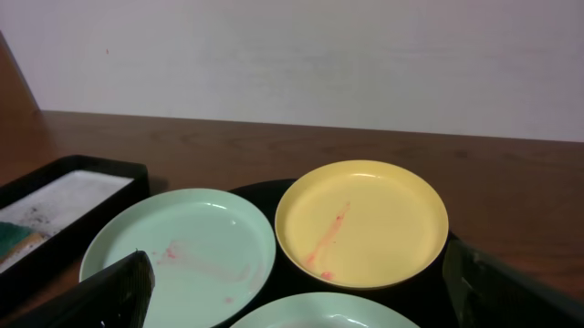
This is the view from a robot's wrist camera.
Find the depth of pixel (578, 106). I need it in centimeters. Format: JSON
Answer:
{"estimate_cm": 50.8}
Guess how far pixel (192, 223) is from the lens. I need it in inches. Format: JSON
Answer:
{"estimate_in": 13.8}
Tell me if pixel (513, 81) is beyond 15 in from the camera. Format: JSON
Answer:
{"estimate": true}
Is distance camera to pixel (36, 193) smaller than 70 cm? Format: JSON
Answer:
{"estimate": true}
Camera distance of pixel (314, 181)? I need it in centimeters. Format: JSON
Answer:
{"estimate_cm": 38.2}
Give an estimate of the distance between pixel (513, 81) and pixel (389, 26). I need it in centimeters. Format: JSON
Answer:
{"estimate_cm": 23.8}
